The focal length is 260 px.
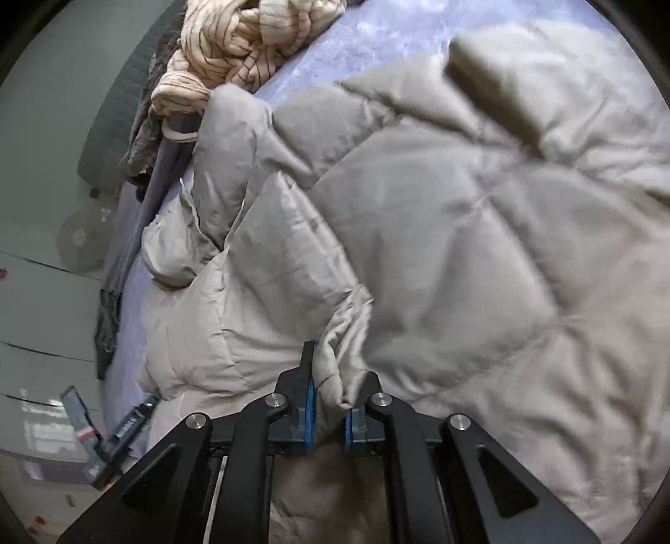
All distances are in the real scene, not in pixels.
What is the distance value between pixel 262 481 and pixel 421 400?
0.070 metres

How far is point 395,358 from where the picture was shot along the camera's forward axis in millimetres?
100

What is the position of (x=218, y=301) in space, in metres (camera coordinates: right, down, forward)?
(-0.082, 0.015, 0.179)

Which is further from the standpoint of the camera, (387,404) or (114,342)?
(114,342)

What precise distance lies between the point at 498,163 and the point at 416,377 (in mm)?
95

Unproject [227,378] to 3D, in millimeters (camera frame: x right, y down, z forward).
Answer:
(-68, 66, 157)

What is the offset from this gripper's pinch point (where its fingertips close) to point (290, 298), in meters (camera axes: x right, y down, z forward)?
(-0.022, -0.027, 0.008)

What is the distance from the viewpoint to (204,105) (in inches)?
13.23

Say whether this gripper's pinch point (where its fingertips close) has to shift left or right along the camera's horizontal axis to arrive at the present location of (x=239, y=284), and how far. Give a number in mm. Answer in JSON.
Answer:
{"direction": "left", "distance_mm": 64}

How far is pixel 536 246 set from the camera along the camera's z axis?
0.075m

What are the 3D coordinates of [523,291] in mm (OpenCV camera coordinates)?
(70, 4, 74)

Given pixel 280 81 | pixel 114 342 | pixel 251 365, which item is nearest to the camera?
pixel 251 365

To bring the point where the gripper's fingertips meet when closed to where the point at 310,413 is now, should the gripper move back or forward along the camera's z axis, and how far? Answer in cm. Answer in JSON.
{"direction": "back", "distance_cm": 5.2}

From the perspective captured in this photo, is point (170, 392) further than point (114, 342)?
No

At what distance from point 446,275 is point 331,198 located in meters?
0.071

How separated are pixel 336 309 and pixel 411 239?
46mm

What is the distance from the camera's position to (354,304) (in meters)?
0.115

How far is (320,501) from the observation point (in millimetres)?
89

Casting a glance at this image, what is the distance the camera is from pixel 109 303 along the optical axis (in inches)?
23.64

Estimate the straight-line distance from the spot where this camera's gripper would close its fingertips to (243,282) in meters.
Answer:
0.079

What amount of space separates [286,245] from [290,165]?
0.059m

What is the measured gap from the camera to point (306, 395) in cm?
8.3

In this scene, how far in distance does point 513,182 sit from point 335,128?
0.105 m

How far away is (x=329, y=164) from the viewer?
0.140 m

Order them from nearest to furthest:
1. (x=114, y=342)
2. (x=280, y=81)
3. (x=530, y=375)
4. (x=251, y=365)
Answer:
(x=530, y=375) < (x=251, y=365) < (x=280, y=81) < (x=114, y=342)

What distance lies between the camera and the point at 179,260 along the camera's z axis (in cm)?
22.6

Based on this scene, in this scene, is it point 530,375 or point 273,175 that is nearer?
point 530,375
